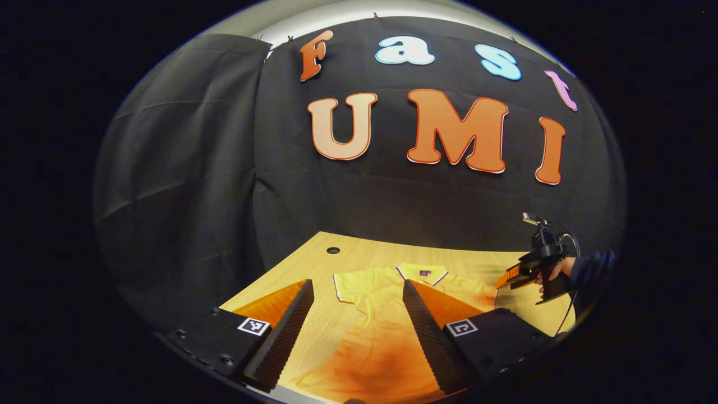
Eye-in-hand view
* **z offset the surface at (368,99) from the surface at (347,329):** 25.6 cm
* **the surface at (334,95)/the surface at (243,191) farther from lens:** The surface at (243,191)
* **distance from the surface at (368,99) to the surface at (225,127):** 71.6 cm
